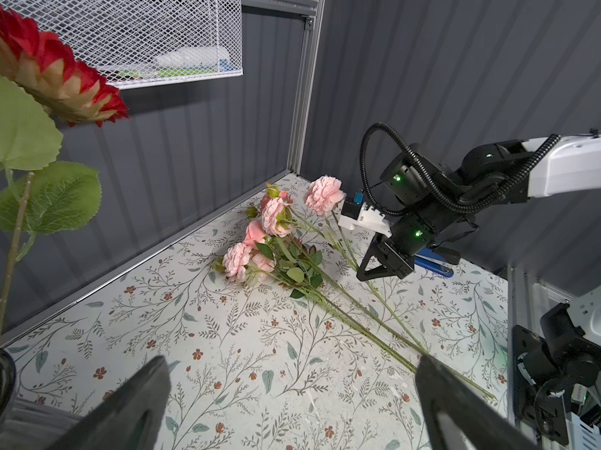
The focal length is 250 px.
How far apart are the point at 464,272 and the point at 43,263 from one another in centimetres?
90.5

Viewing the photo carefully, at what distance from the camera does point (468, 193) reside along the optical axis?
0.347 meters

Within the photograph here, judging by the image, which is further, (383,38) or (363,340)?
(383,38)

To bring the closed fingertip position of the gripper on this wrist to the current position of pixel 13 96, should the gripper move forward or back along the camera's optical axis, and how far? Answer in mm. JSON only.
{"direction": "forward", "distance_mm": 64}

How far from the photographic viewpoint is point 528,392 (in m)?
0.464

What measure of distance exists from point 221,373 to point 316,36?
812mm

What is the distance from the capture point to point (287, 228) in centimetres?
53.1

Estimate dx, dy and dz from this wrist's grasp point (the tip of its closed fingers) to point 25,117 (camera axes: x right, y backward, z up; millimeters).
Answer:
(-188, -73, 121)

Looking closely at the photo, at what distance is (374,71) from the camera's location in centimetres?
69.2

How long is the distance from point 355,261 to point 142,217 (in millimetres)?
486

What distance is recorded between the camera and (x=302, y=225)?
70.2cm

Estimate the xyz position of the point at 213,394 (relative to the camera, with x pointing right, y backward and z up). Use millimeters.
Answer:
(-135, -385, -246)

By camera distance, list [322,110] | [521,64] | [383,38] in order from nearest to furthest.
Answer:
[521,64] → [383,38] → [322,110]

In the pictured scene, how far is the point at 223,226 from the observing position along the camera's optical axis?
66.2 cm

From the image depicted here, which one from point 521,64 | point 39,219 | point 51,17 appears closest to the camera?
point 39,219

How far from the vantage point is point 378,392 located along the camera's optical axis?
42.8 centimetres

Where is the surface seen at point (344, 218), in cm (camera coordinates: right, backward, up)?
(7.8, -46.0, 1.1)

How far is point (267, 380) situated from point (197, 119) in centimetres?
50.9

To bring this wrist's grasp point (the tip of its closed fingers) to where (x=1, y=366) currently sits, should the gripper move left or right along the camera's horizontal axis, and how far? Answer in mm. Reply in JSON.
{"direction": "left", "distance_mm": 234}

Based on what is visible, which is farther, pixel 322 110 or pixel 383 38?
pixel 322 110

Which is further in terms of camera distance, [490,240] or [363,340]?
[490,240]

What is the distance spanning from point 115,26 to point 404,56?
0.613 metres

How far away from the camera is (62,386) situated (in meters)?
0.359

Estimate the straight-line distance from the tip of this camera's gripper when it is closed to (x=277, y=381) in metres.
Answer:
0.374

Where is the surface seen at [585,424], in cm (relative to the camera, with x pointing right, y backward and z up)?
(47.3, -43.7, -31.2)

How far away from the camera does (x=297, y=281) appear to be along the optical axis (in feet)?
1.698

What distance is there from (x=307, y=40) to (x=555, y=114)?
0.612 metres
